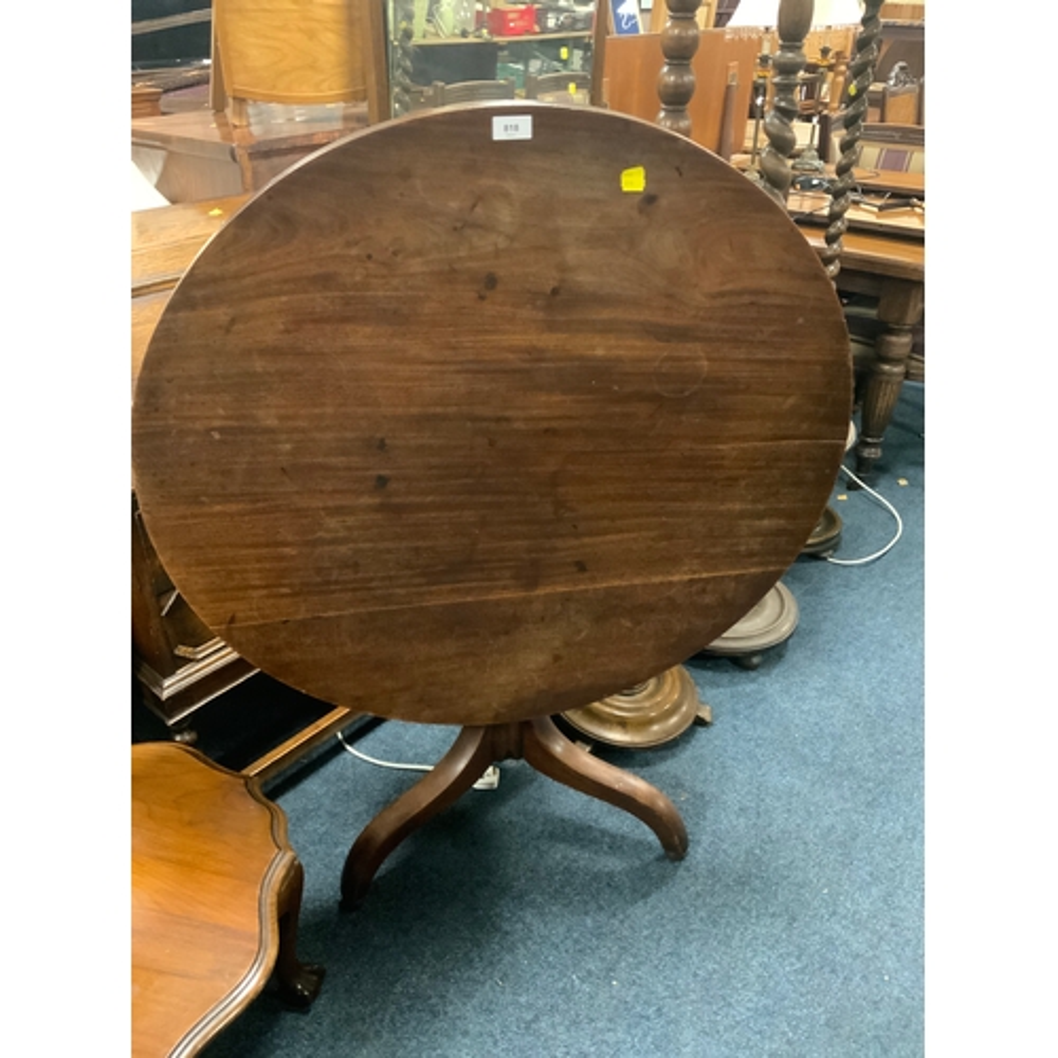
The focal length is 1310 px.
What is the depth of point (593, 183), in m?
1.800
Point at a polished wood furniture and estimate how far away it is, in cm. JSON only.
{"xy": [489, 426], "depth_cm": 188.4}
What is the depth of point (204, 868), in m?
2.067
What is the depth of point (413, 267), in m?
1.784
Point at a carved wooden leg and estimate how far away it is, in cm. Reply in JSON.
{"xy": [887, 369], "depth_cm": 360.2}
